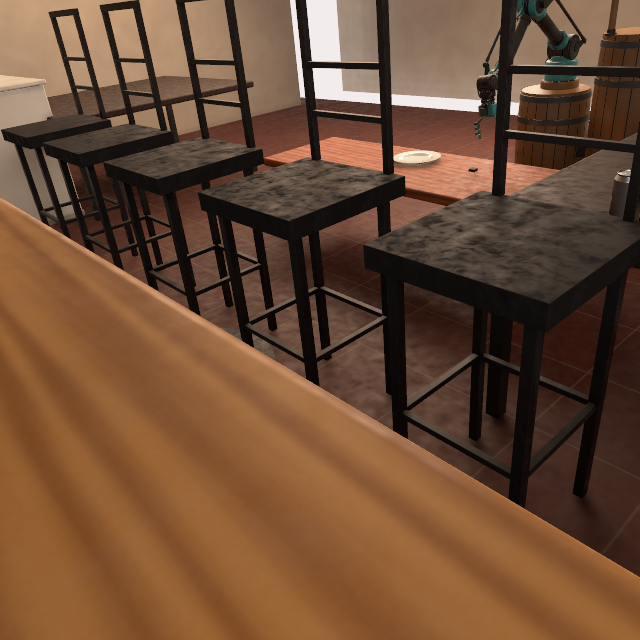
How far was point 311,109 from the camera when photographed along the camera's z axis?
6.324 ft

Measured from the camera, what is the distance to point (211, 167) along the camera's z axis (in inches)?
83.99

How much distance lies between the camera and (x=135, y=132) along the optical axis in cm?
280.5

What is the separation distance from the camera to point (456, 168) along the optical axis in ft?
9.660

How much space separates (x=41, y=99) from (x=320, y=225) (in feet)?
11.000

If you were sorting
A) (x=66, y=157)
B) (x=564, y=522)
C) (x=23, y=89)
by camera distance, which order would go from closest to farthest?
(x=564, y=522) → (x=66, y=157) → (x=23, y=89)

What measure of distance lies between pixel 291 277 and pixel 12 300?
262.4 cm

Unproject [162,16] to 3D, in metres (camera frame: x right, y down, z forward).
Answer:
(-1.711, -3.298, 6.286)

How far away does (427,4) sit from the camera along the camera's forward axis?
6949 millimetres

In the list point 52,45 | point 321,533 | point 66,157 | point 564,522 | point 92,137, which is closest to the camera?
point 321,533

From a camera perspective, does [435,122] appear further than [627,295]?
Yes

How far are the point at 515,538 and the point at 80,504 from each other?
0.213 metres

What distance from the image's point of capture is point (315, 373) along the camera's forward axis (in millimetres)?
1826

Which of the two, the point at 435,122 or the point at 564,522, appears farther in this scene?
the point at 435,122

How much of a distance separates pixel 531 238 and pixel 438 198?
141.2 cm

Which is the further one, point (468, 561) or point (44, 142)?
point (44, 142)

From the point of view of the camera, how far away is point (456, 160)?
3070 mm

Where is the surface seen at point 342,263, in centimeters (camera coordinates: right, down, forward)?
(12.6, -31.5, 322.9)

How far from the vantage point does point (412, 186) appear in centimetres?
275.8

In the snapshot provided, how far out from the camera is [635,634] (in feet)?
0.699

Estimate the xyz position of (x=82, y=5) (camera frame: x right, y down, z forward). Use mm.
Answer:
(-2356, -3120, 5739)

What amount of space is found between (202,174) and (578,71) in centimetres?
131.6

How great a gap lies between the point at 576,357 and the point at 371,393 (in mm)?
819
